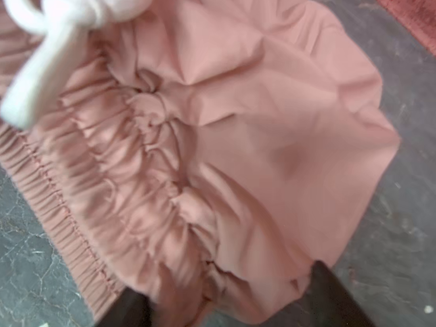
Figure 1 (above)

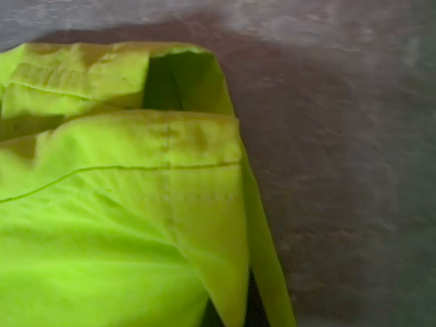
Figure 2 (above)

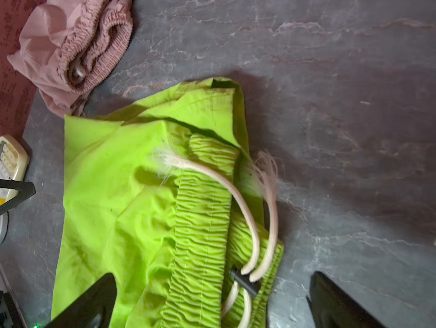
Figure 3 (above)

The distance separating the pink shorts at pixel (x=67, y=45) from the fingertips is 368 millimeters.
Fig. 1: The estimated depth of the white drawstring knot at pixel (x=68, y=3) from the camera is 74 millimeters.
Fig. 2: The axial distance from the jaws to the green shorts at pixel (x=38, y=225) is 10 millimeters.
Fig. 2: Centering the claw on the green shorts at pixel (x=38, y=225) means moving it 67 millimeters to the left and 15 millimeters up.
